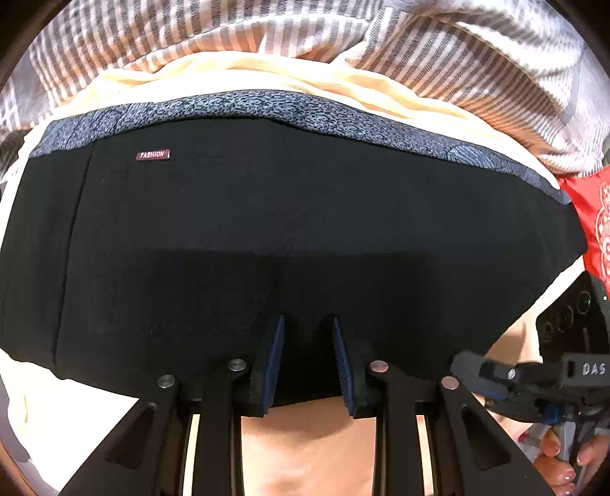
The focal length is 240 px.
From the viewpoint of this photo, the grey patterned waistband seen at (266,104) is 13.5 centimeters away.
The direct distance between the spot at (491,194) and the grey patterned waistband seen at (266,104) works out to 20.7 centimeters.
The z-distance from the camera to the cream cloth seen at (228,72) is 14.8 centimeters.
